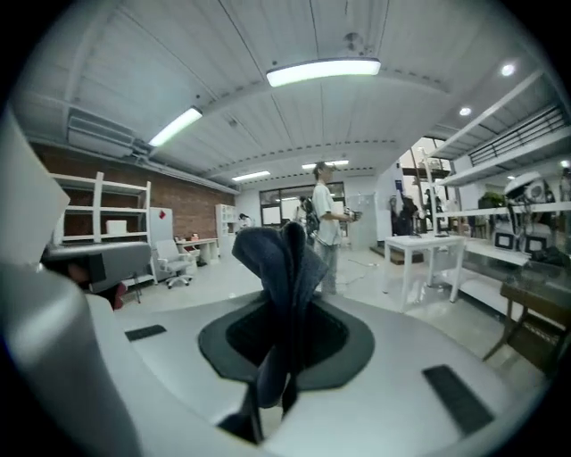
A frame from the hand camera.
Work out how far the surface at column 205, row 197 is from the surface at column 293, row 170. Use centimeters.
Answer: Around 318 centimeters
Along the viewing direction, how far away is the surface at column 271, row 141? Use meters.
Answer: Around 2.75 meters
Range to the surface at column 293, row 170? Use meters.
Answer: Around 4.45 meters
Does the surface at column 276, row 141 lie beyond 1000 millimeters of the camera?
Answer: Yes
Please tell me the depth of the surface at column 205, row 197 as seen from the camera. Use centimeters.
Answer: Around 410 centimeters
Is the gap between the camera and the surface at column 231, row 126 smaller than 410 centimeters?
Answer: Yes
